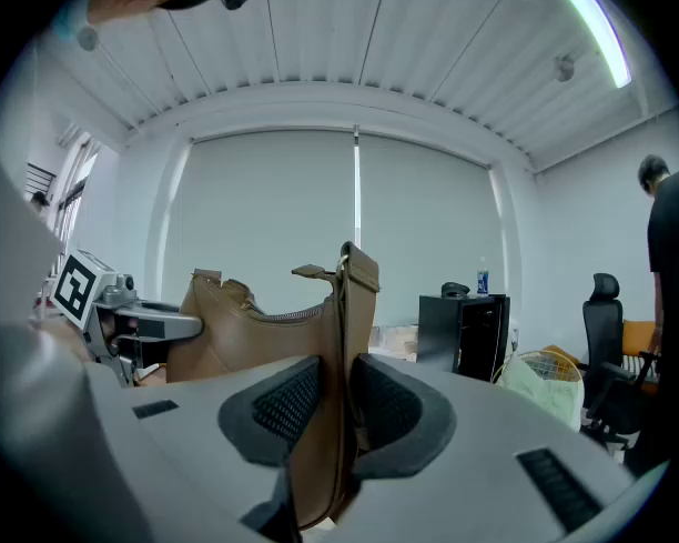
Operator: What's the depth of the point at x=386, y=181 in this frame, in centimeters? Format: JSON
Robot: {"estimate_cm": 135.6}
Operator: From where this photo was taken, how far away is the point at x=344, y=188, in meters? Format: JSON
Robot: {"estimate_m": 1.318}
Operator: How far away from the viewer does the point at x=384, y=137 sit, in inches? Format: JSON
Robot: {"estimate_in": 54.5}
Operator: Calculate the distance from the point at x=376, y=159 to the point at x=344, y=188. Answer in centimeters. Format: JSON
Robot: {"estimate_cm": 46.0}
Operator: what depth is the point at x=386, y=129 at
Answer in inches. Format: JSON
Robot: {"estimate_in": 51.7}
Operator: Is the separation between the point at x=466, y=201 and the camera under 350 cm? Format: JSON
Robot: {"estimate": true}
